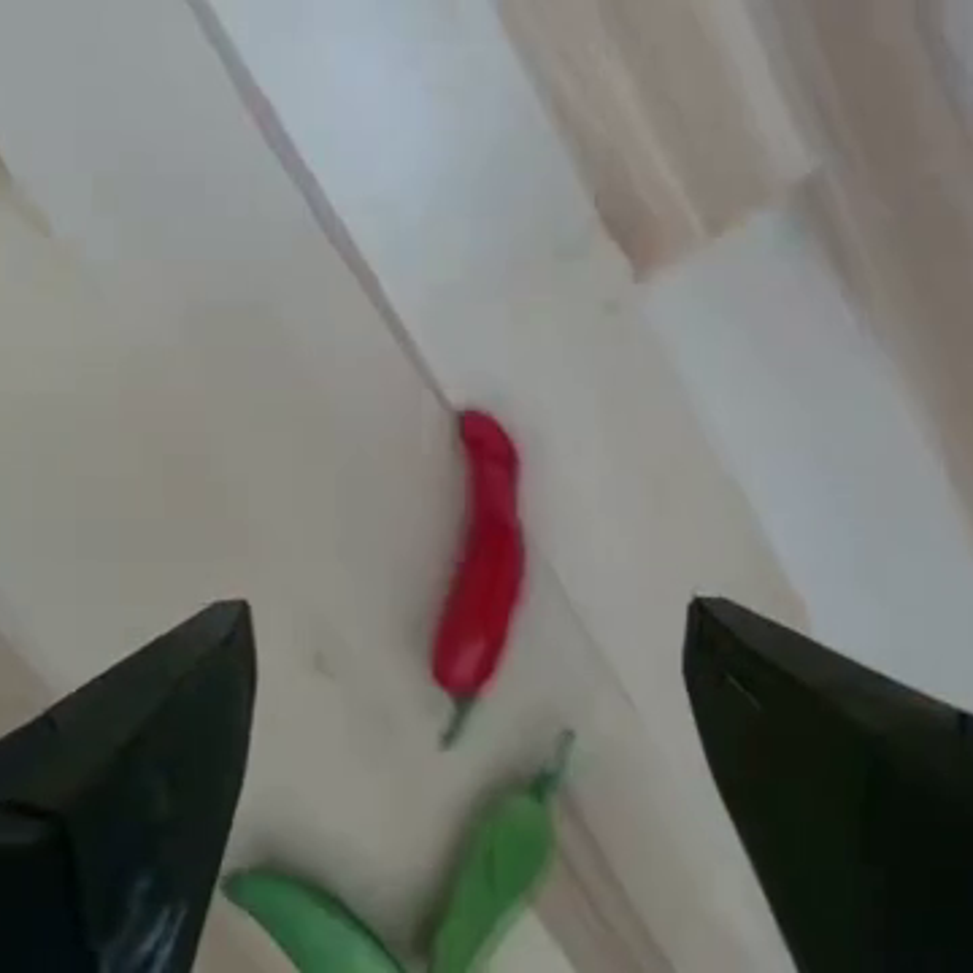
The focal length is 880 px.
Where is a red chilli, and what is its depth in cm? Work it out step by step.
Pixel: (477, 566)
Opposite edges: (467, 704), (500, 425)
Span in the image = sqrt((500 - 467)^2 + (704 - 425)^2) = 281 px
True span ≈ 5.5 cm
Distance from the camera = focal length * true span / span in the image = 880 * 5.5 / 281 = 17.2 cm
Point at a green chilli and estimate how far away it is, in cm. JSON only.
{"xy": [501, 863], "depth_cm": 18.4}
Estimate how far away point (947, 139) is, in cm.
17.9
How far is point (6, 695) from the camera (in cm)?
16.4
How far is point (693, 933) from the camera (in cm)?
20.6
